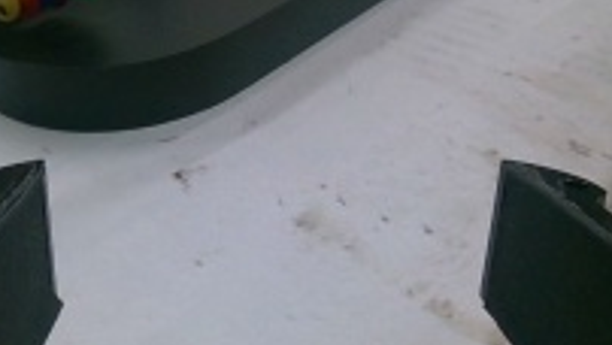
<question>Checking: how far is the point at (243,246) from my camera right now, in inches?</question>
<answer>8.2in.</answer>
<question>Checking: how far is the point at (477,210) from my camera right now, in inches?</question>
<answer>8.9in.</answer>
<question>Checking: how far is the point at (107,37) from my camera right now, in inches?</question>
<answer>12.2in.</answer>
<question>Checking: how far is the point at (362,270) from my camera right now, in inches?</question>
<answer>8.0in.</answer>
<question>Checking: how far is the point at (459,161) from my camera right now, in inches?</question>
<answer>9.7in.</answer>
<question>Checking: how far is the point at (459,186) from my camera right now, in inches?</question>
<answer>9.3in.</answer>
